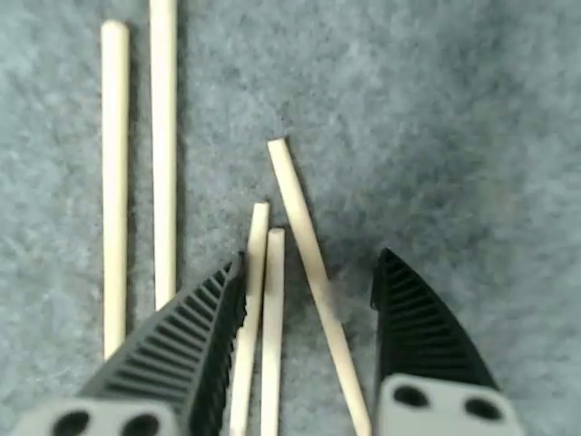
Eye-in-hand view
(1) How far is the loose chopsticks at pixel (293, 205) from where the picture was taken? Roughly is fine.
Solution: 11 cm.
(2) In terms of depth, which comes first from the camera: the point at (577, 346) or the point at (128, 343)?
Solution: The point at (128, 343).
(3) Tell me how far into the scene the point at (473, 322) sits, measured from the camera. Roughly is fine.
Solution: 13 cm.
